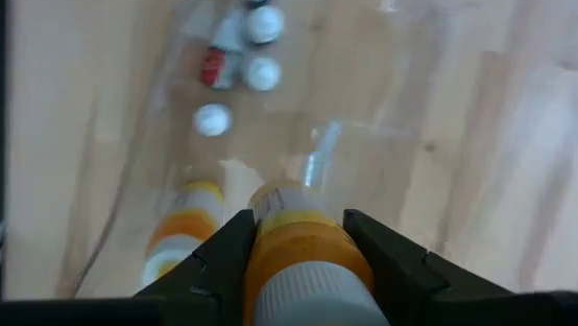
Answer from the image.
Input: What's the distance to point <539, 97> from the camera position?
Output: around 25.8 centimetres
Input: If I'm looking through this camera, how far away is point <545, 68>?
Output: around 25.4 centimetres
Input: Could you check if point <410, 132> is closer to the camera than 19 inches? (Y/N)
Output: Y
